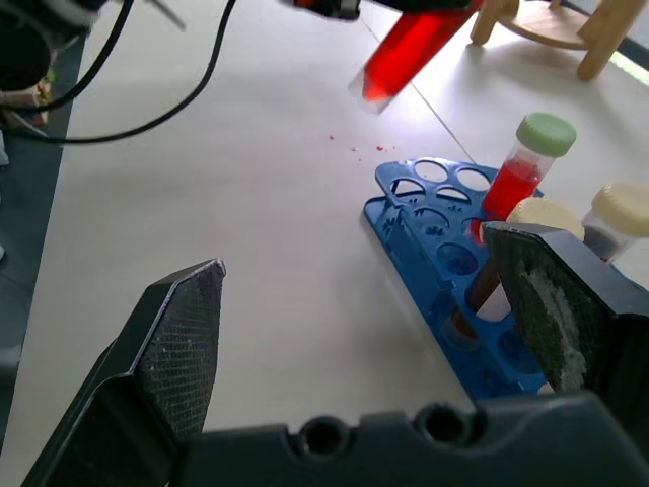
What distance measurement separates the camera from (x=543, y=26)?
0.579 m

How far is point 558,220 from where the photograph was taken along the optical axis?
0.189m

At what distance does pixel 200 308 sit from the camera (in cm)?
8.5

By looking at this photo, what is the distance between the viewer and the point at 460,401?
0.253 m

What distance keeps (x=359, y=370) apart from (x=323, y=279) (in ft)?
0.239

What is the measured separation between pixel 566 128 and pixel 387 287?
15.8 cm

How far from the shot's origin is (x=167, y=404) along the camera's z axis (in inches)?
2.63

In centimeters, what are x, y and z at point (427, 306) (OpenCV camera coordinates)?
(7.4, 4.4, 27.7)

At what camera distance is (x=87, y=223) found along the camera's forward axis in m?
0.295

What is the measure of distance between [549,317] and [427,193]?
0.788 ft

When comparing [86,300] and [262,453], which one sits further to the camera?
[86,300]

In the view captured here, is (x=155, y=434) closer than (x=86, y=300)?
Yes

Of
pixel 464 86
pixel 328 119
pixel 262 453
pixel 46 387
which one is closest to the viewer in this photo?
pixel 262 453

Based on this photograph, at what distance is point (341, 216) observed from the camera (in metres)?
0.347

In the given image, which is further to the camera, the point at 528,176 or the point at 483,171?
the point at 483,171

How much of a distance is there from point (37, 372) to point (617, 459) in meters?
0.272

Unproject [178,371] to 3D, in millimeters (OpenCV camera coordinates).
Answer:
(-25, 23, 72)

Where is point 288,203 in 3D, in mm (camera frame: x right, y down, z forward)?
(-26, -34, 346)

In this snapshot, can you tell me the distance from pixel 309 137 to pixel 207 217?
14.7 centimetres

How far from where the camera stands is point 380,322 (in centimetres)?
28.3

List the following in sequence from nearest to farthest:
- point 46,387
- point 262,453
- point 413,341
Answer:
1. point 262,453
2. point 46,387
3. point 413,341

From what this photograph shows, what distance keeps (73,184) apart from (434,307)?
0.291 meters

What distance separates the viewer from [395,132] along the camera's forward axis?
1.446 feet
